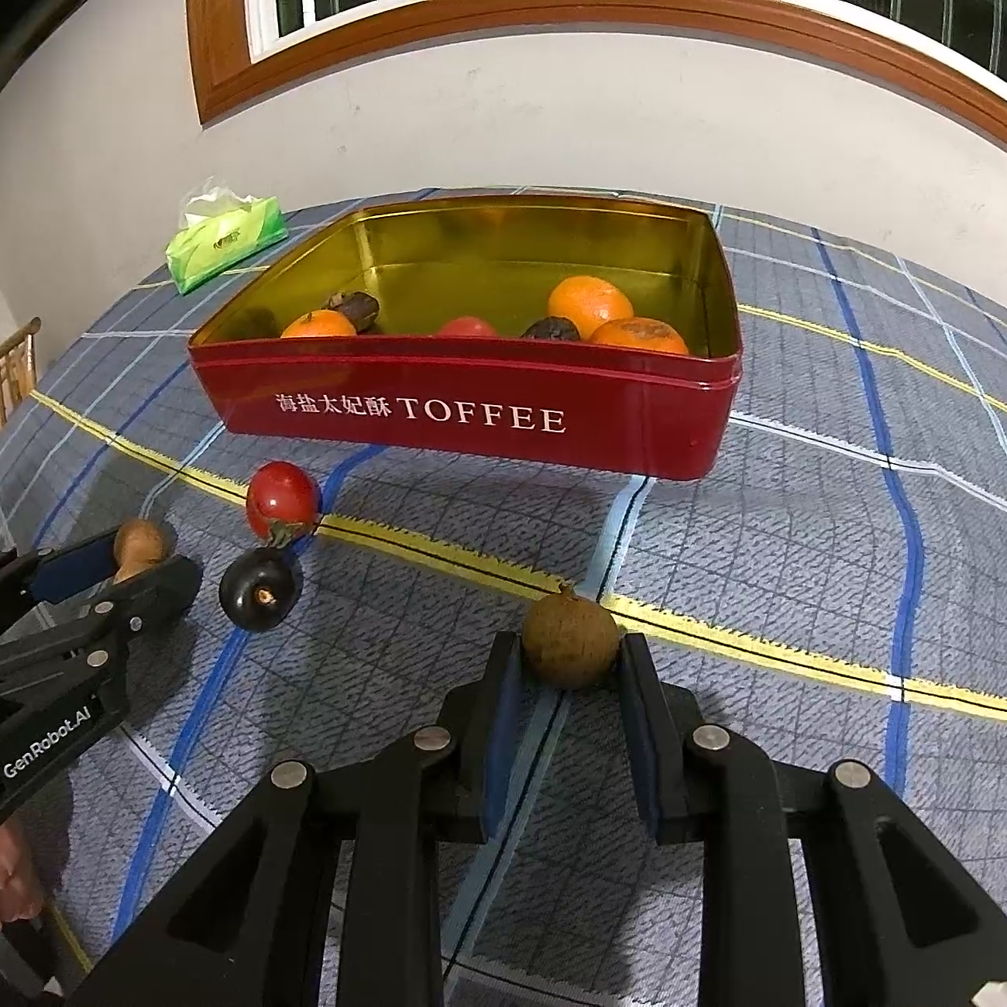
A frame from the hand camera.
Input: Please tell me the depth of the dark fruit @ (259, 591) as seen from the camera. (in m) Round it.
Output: 0.12m
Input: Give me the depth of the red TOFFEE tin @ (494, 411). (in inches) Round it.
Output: 6in
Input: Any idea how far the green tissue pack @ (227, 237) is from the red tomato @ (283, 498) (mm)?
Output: 423mm
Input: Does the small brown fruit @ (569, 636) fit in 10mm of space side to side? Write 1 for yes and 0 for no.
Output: 0
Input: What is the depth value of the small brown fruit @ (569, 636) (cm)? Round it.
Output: 11cm
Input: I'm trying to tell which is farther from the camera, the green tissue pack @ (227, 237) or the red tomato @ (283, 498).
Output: the green tissue pack
